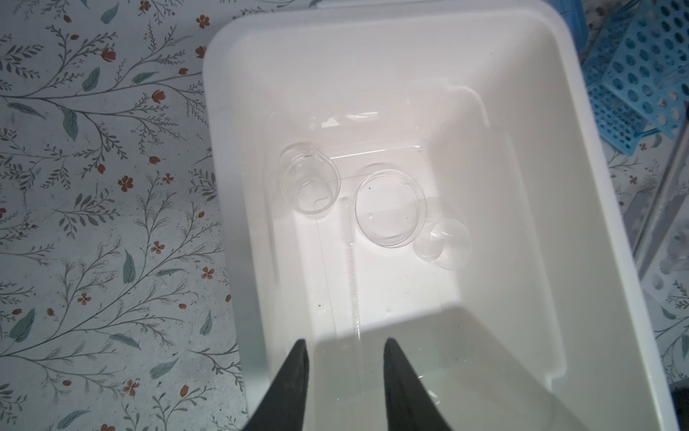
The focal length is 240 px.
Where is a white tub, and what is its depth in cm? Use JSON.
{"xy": [441, 90], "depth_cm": 22.1}
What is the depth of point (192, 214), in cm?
28.6
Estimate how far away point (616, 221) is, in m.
0.152
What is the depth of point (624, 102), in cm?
31.4
